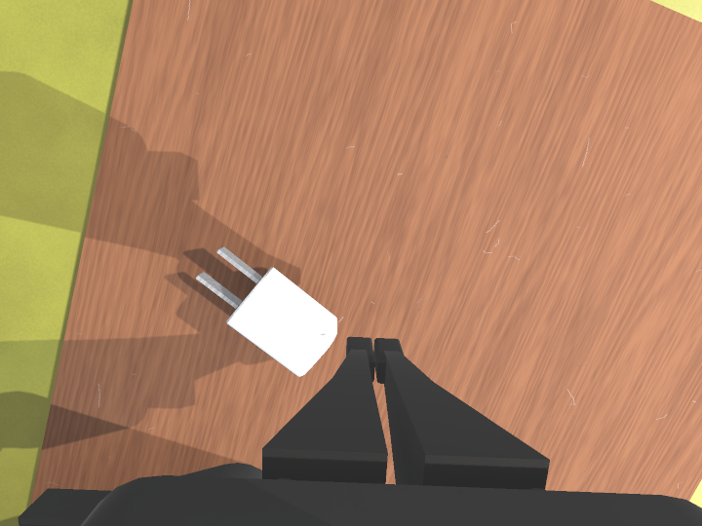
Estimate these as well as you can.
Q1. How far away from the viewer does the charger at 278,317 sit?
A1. Around 130mm

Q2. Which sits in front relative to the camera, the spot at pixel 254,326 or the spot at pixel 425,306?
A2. The spot at pixel 254,326

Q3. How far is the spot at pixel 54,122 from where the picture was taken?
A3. Around 141mm

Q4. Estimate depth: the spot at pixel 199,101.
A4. Around 139mm

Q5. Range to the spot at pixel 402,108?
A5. Around 143mm

